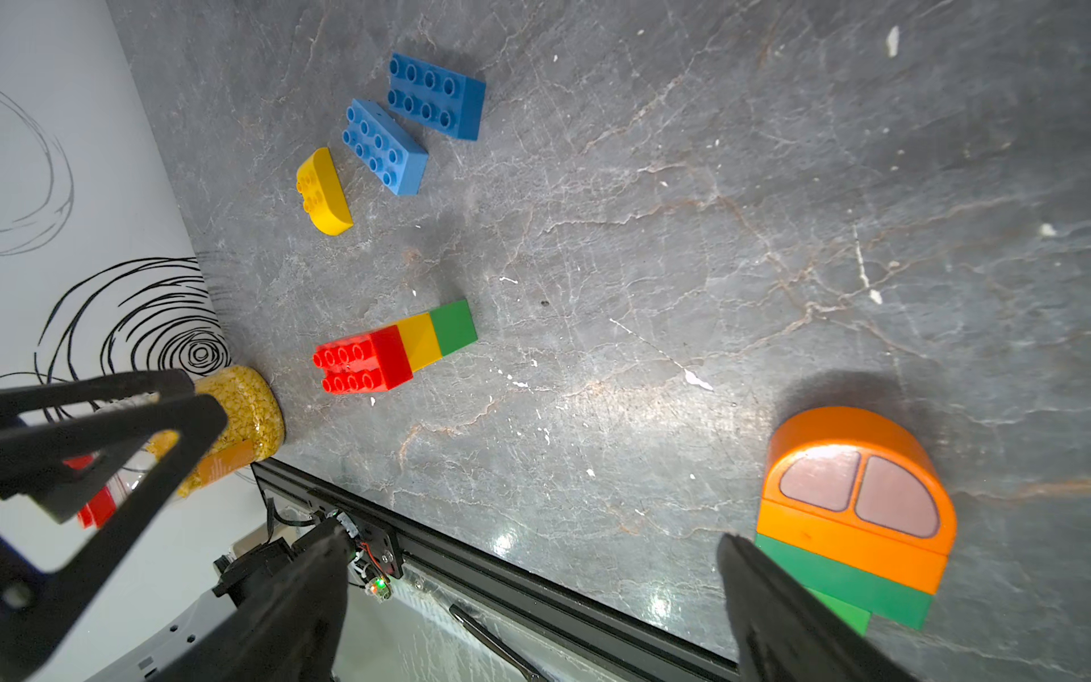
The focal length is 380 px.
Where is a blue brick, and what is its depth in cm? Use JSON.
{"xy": [377, 138], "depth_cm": 26.7}
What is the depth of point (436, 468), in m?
0.380
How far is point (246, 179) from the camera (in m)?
0.423
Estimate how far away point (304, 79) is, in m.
0.325
